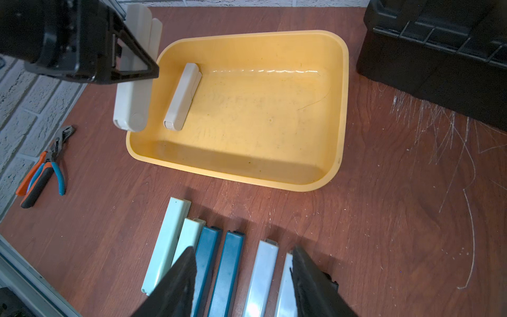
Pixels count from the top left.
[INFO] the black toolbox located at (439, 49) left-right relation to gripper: right
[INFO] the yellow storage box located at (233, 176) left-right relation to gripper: left
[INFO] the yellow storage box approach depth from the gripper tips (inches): 6
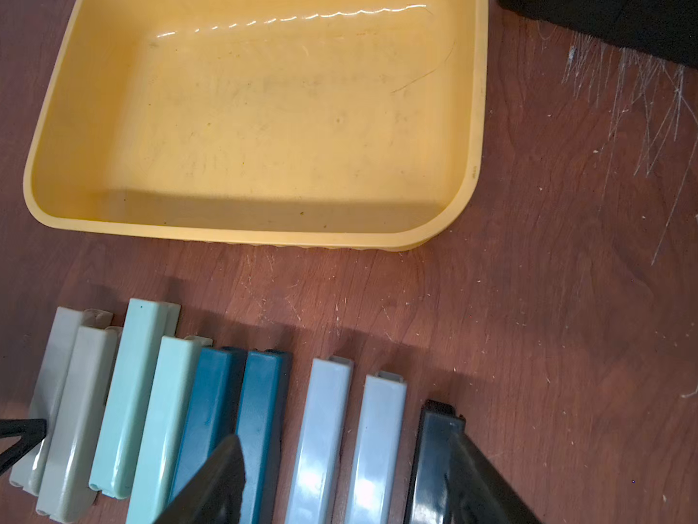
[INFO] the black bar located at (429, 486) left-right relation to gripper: right
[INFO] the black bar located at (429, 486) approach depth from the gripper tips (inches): 2
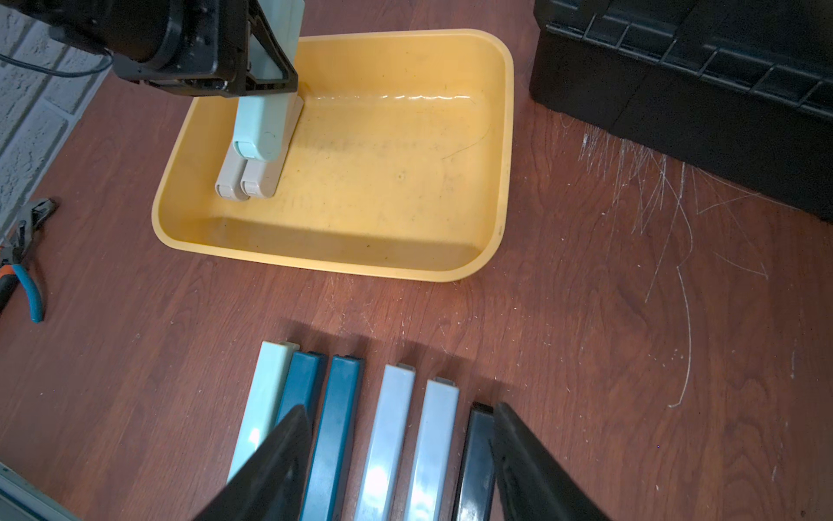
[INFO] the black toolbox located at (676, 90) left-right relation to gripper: right
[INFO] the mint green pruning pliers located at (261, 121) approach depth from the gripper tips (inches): 8
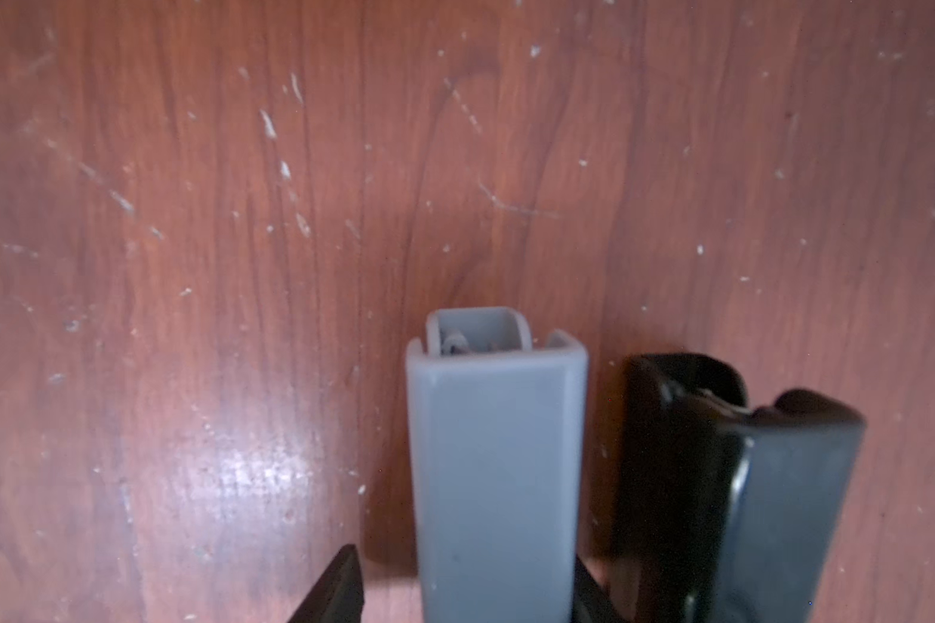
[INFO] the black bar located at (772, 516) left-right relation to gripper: right
